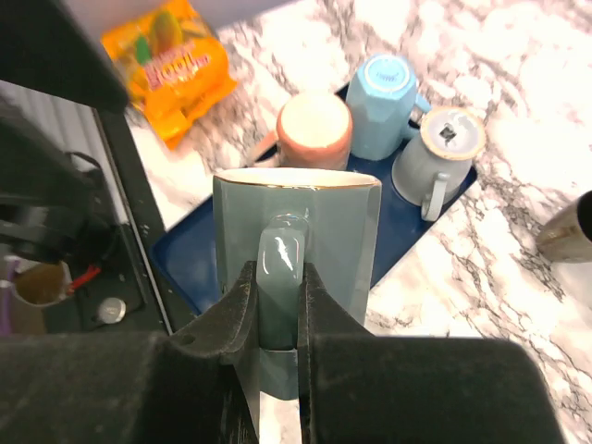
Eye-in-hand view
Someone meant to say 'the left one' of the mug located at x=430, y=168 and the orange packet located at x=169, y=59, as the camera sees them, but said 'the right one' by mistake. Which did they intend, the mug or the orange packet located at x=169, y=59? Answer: the orange packet
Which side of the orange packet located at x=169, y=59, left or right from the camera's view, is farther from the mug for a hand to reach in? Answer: left
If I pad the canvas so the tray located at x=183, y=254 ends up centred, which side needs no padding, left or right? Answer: right
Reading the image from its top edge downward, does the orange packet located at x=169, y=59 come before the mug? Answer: yes
